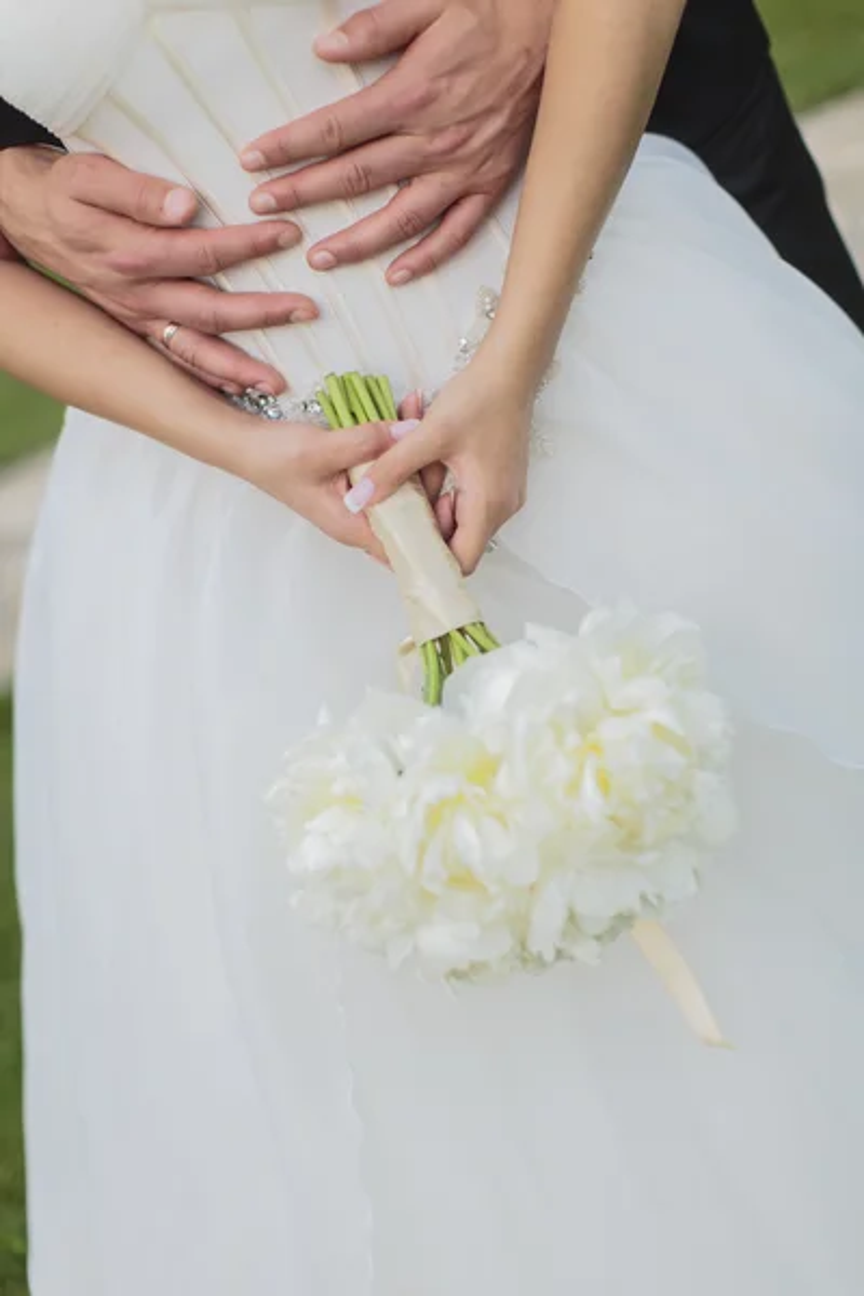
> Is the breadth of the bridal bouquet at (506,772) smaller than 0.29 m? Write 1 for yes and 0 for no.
1
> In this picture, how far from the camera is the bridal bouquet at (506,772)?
1.20 m
